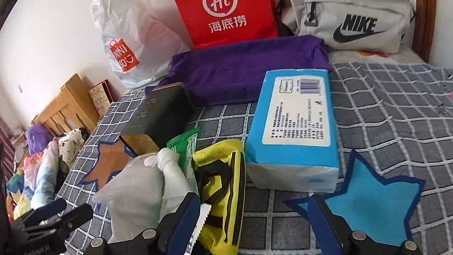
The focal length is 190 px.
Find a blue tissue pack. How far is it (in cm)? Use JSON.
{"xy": [291, 146], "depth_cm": 17.1}
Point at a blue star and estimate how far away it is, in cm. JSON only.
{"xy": [376, 205], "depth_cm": 16.2}
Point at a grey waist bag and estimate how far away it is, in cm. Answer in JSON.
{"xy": [352, 17], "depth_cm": 31.9}
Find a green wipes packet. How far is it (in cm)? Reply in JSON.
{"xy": [182, 144], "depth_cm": 22.9}
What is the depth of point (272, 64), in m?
0.380
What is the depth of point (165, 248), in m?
0.065
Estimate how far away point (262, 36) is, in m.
0.415
